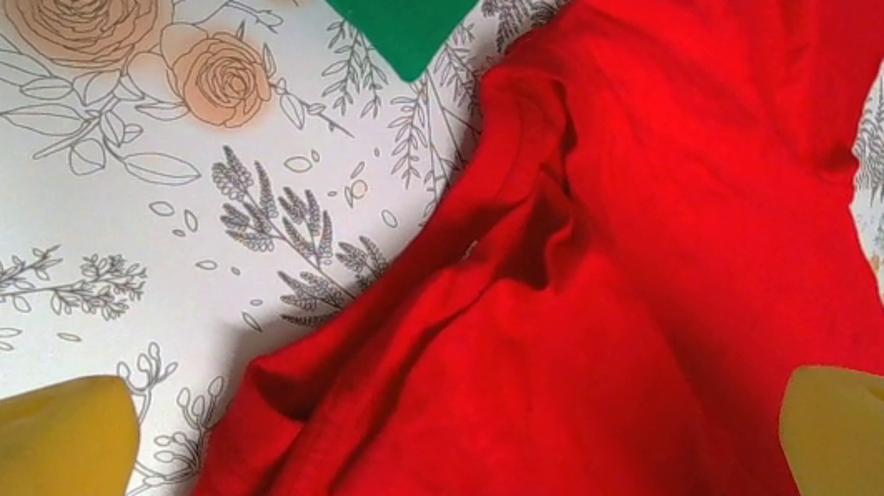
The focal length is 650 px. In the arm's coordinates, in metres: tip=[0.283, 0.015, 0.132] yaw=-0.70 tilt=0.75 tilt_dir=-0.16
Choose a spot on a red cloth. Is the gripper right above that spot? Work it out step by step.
Red cloth: pixel (556, 383)
Going straight down, the gripper lands at: (199, 256)
Offset right in the image ≈ 0.135 m
Offset up in the image ≈ -0.072 m
Image right, in the arm's axes = (cos(yaw), sin(yaw)) = (cos(-0.70), sin(-0.70)) = (0.765, -0.644)
Image up, in the arm's axes = (-sin(yaw), cos(yaw)) = (0.644, 0.765)
Move = offset right × image right + offset up × image up = 0.135 × (0.765, -0.644) + (-0.072) × (0.644, 0.765) = (0.057, -0.142) m
Target = tip + move = (0.283, 0.015) + (0.057, -0.142) = (0.340, -0.127) m
Distance to move = √(0.057² + (-0.142)²) = 0.153 m
Lined up (within 0.02 m)? 0.153 ≥ 0.02, so no
